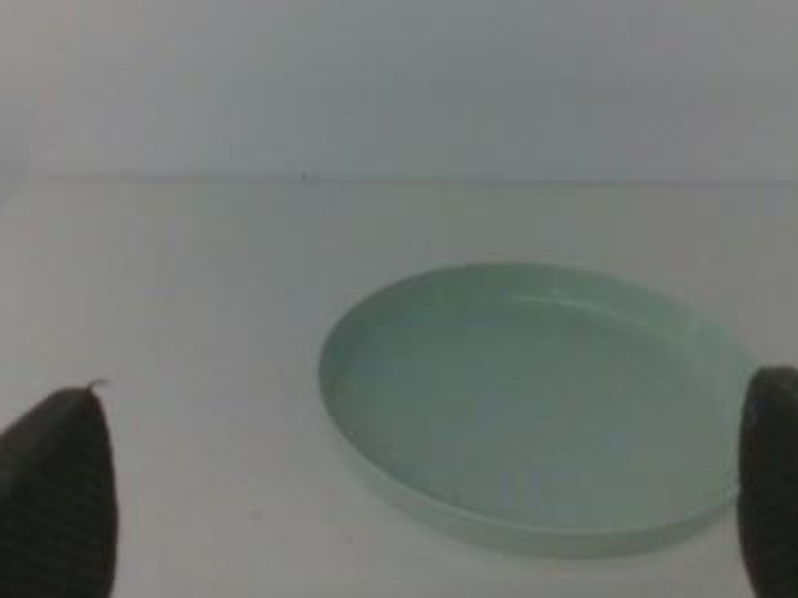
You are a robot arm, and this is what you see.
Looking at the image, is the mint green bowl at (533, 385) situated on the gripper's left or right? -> Right.
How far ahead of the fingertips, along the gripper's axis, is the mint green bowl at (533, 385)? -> 29 centimetres.
